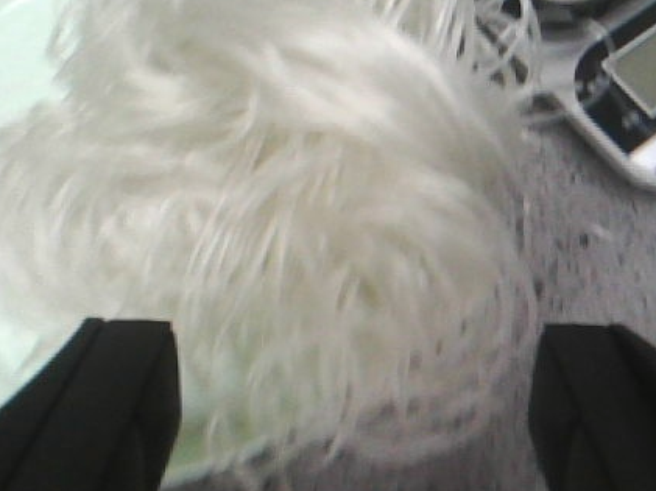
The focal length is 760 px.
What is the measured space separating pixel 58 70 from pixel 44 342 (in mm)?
88

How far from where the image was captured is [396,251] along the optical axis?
0.178 m

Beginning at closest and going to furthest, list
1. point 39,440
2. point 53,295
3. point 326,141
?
point 39,440 < point 326,141 < point 53,295

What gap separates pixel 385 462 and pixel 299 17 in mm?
115

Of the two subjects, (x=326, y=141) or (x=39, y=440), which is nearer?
(x=39, y=440)

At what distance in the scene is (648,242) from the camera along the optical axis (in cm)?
22.2

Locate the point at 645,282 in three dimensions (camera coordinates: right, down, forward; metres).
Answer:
(0.091, 0.011, 0.217)

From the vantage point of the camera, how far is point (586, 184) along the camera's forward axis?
0.230m

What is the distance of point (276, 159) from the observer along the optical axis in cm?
17.4

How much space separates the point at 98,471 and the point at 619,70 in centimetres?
19.1

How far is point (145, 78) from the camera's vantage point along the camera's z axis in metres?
0.181

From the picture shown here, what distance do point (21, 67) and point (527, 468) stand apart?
194 millimetres

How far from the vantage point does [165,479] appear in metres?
0.185

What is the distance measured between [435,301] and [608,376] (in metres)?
0.090

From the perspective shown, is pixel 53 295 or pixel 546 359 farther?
pixel 53 295

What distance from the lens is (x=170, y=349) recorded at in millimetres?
108

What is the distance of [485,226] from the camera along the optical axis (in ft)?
0.613

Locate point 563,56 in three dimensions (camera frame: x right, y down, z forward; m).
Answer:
(0.070, -0.056, 0.221)

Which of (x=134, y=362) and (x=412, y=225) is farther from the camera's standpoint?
(x=412, y=225)

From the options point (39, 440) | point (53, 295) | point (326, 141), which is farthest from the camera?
point (53, 295)

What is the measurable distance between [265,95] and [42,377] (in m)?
0.094

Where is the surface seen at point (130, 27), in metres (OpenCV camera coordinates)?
(-0.047, -0.052, 0.182)

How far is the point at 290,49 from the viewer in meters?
0.174
